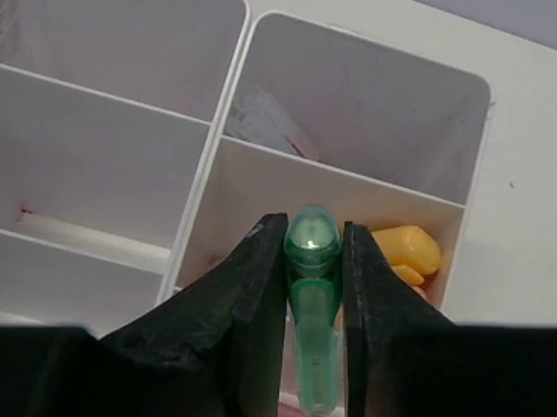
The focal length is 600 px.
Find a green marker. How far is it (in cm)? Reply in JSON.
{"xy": [313, 240], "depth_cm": 12.2}
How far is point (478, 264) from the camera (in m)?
0.340
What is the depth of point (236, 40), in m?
0.238
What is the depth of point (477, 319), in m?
0.321
